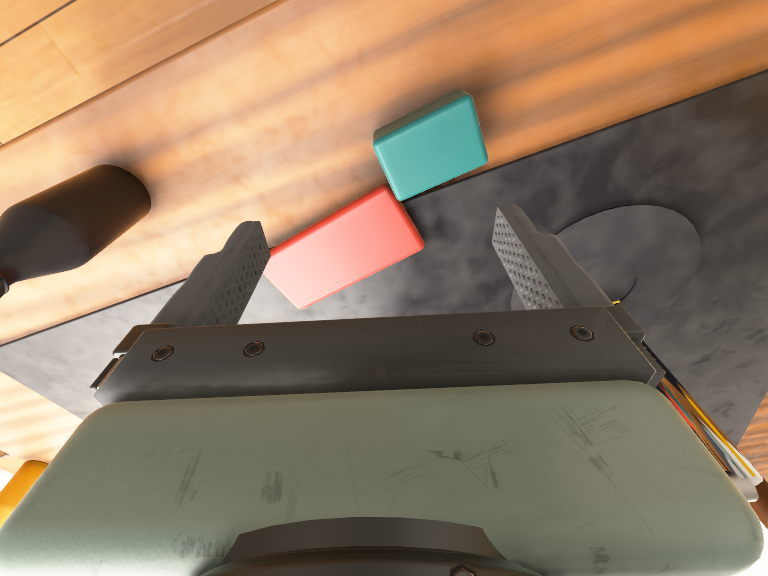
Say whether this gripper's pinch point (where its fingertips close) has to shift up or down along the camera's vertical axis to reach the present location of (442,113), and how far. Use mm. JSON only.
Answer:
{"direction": "up", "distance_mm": 137}

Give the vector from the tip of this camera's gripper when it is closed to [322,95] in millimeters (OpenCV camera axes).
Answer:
(-62, -174, 187)

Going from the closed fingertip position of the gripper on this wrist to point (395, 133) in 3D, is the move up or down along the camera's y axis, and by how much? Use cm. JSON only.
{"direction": "up", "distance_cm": 12.3}

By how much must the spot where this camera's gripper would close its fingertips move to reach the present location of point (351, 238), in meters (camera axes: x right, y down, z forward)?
(-0.038, -0.035, 0.255)

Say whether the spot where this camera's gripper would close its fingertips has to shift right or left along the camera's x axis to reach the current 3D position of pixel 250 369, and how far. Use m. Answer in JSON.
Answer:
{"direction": "left", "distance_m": 0.025}

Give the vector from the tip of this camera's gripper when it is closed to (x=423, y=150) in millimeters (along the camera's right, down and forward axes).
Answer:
(42, -110, 172)

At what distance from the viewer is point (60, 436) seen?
739mm

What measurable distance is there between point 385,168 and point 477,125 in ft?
0.32

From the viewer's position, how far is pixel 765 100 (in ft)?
1.15

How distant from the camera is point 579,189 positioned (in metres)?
0.41

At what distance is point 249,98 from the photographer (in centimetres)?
34.9

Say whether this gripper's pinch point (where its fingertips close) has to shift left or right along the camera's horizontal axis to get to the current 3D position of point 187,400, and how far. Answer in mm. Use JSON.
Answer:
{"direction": "left", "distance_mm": 36}

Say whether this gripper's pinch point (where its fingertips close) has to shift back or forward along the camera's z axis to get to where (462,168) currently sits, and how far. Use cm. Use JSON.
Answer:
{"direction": "forward", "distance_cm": 18.3}

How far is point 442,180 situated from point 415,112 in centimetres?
7.4

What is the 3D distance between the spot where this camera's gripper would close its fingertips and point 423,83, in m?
0.26

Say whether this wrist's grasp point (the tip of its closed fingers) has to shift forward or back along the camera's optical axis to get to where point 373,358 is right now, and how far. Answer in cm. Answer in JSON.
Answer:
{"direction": "back", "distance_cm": 9.2}

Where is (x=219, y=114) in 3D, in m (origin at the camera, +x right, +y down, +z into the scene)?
(-0.177, -0.186, 0.357)

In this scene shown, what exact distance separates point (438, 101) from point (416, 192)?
0.09 metres

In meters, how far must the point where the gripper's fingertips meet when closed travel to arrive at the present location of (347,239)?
0.26

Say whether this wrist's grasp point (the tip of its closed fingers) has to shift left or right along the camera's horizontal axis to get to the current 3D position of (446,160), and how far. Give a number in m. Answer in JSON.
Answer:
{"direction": "right", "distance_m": 0.066}
